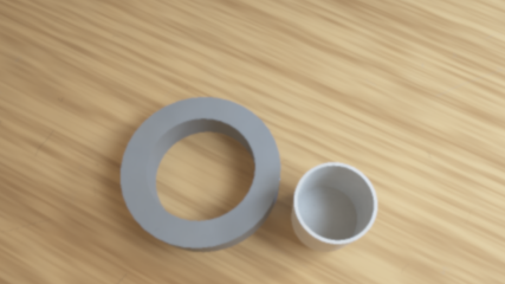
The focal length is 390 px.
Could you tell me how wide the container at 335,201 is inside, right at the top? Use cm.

Roughly 4.8 centimeters

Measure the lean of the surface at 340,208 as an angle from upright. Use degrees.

Roughly 90 deg

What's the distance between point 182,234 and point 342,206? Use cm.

Roughly 11.5 centimeters

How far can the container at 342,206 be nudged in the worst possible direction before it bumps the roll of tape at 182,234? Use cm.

Roughly 1.3 centimeters

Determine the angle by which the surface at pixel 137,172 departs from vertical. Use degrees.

Roughly 90 deg

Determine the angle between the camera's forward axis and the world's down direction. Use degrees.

Roughly 23 deg

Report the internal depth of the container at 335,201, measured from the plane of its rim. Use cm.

Roughly 4.5 centimeters

